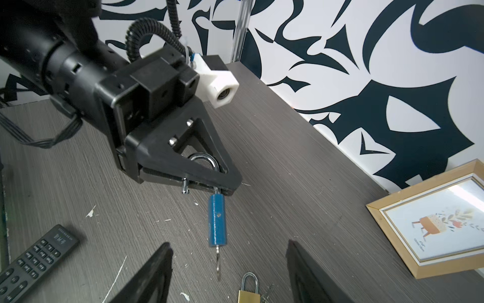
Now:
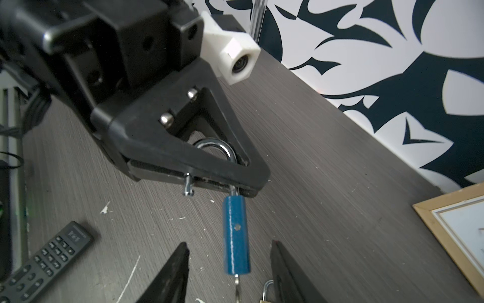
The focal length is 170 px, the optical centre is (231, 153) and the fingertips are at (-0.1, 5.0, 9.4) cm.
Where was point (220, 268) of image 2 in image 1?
[203, 264]
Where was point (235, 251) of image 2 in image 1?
[216, 230]
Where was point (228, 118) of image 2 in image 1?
[214, 139]
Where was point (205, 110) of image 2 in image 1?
[197, 132]
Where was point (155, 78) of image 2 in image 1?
[165, 112]
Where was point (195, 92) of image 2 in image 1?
[192, 121]
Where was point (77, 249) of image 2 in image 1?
[62, 251]
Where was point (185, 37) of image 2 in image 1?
[187, 87]
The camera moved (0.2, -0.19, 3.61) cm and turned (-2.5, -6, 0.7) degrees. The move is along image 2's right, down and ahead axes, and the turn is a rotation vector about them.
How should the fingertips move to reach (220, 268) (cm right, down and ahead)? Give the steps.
In image 1: (203, 264)
Lens distortion: small
With the camera's turn undone = (203, 264) rotated by (2.5, 6, -0.7) degrees = (223, 253)
Parallax in y = 253 − 268 = -15 px
Pixels from centre = 253 − 153 = 100 px
Depth = (focal length × move down − pixels from centre × move ahead) / parallax = (170 × (-0.19) − 100 × 3.61) / (-15) = (-32.3 − 361) / (-15) = -393.3 / (-15) = 26.2 cm
Right of the camera ≈ -1.6 cm
Down from the camera ≈ 16.6 cm
From the fingertips = (right, down, depth) − fingertips = (-1.6, 16.6, 26.2) − (-0.1, 5.0, 9.4) = (-1.5, 11.6, 16.8) cm
Between the fingers? no
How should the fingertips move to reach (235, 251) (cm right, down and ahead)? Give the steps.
In image 1: (216, 230)
Lens distortion: small
With the camera's turn undone = (216, 230) rotated by (2.5, 6, -0.7) degrees = (235, 221)
Parallax in y = 221 − 251 = -30 px
Pixels from centre = 221 − 153 = 68 px
Depth = (focal length × move down − pixels from centre × move ahead) / parallax = (170 × (-0.19) − 68 × 3.61) / (-30) = (-32.3 − 245.48) / (-30) = -277.78 / (-30) = 9.3 cm
Right of the camera ≈ 0.2 cm
Down from the camera ≈ 5.0 cm
From the fingertips = (right, down, depth) − fingertips = (0.2, 5.0, 9.3) − (-0.1, 5.0, 9.4) = (0.3, 0.0, -0.1) cm
Between the fingers? yes
